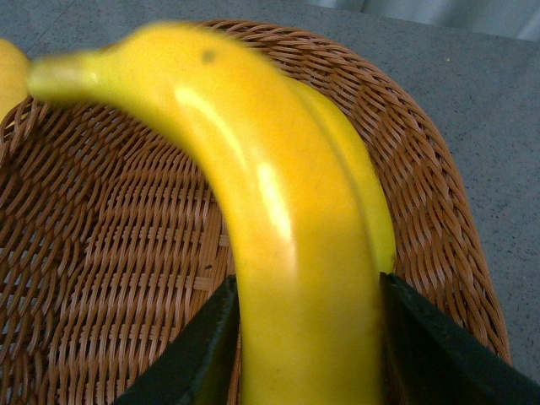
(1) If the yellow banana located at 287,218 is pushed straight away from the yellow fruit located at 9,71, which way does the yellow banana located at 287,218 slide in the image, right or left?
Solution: right
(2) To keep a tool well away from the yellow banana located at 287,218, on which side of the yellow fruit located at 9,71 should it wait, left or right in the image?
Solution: left
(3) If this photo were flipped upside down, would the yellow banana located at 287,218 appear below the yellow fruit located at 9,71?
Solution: no
